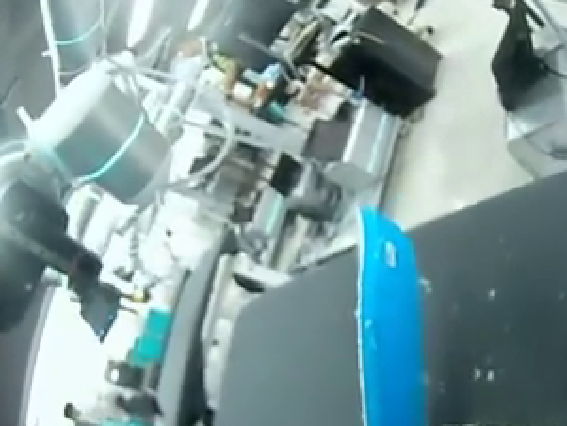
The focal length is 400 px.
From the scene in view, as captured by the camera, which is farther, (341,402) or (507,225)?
(341,402)

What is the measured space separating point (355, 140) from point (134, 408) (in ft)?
13.295

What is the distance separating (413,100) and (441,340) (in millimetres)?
2129

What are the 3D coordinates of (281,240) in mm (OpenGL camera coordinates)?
(-14, -223, -3300)

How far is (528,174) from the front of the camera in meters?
1.128

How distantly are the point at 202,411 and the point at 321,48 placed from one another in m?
2.107

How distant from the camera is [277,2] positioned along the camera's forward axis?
2.009 m

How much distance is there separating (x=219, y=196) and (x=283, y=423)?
390.3cm

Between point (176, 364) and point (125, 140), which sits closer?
point (125, 140)

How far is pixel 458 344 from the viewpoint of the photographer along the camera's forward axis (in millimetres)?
187

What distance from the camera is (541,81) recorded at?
807mm

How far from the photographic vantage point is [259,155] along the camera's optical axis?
4.354 meters

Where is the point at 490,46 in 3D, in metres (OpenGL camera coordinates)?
(0.978, 0.939, -1.766)

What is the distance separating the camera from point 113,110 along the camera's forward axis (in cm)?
43.2

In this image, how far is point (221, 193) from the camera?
4.193 meters

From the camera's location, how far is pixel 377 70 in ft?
6.702

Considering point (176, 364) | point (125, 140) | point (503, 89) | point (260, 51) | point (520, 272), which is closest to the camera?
point (520, 272)

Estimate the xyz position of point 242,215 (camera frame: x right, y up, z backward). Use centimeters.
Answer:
(-37.2, -1.5, -357.8)

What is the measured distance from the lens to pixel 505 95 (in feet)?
2.647

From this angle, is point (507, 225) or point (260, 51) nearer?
point (507, 225)

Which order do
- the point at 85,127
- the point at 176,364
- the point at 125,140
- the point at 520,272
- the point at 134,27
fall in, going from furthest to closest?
the point at 134,27, the point at 176,364, the point at 125,140, the point at 85,127, the point at 520,272

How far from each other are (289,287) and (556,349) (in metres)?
0.372

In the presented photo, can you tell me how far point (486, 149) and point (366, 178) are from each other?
0.688m
